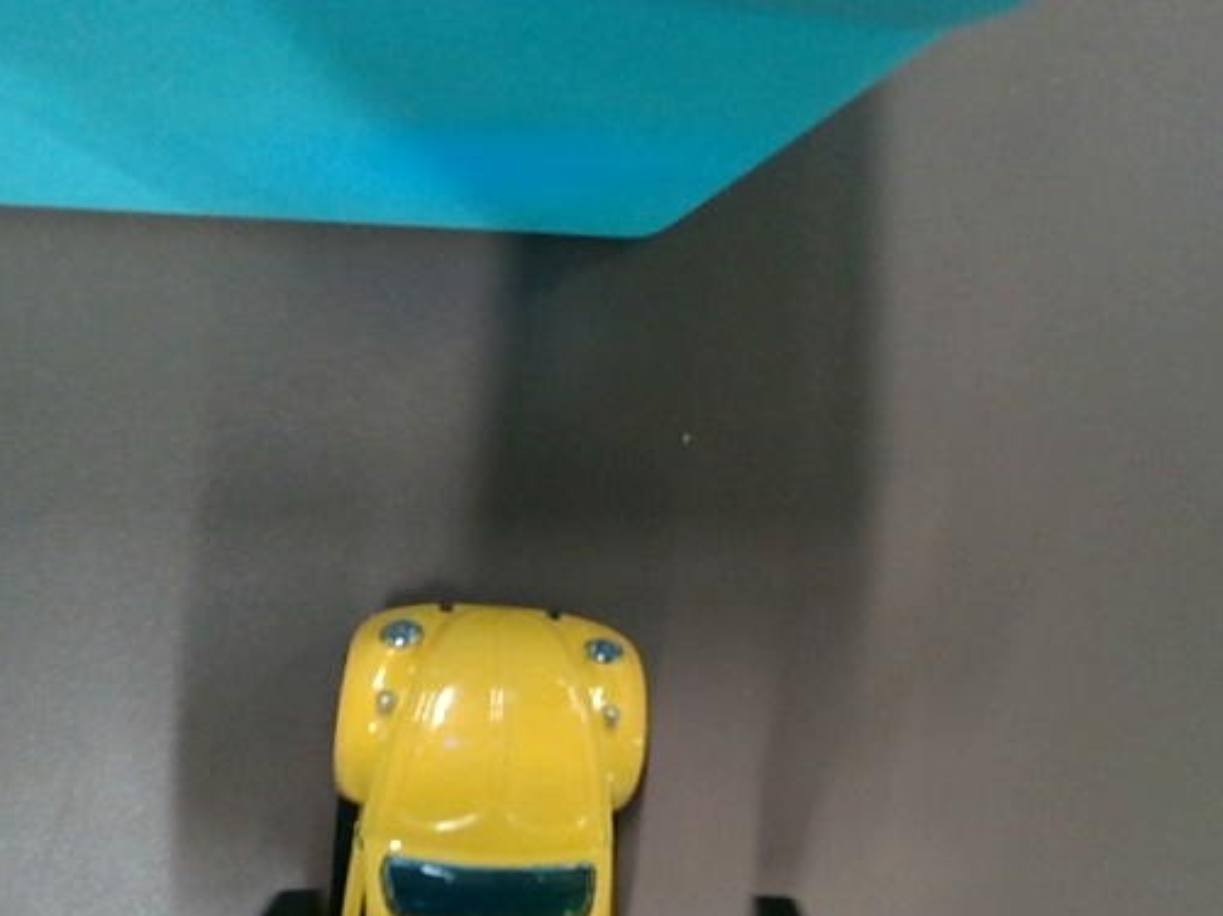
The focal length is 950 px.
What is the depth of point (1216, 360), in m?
0.184
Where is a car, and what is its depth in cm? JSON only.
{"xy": [489, 721], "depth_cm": 13.5}
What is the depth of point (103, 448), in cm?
14.9
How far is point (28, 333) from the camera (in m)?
0.145
